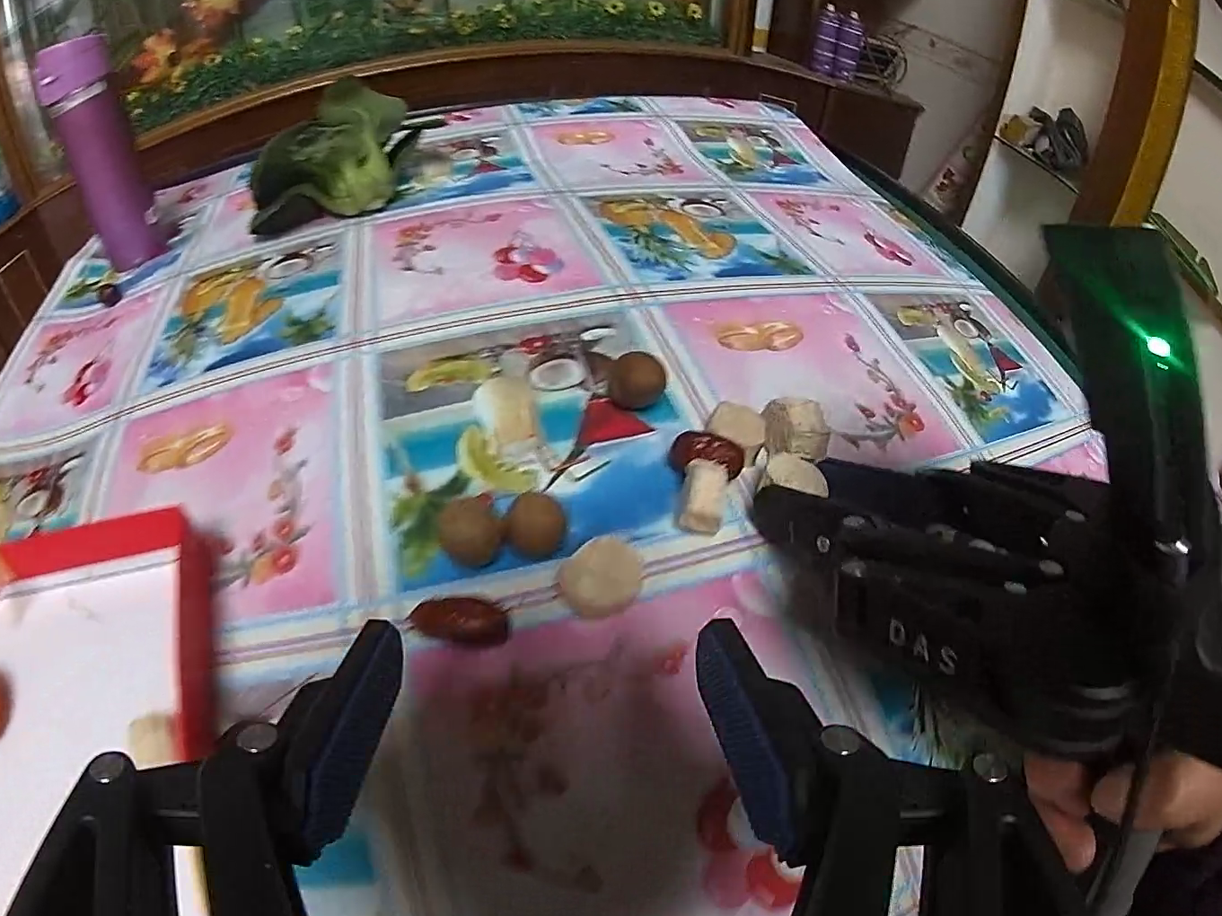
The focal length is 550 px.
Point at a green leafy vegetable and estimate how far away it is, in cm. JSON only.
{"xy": [337, 155], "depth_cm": 29.9}
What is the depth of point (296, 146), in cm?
27.8
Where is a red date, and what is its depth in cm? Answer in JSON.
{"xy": [461, 620], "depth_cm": 16.1}
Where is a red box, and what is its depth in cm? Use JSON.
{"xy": [194, 581], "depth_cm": 16.1}
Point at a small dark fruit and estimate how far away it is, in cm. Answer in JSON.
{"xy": [109, 293], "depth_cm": 30.0}
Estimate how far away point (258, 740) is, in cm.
7.2
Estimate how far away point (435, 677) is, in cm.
16.3
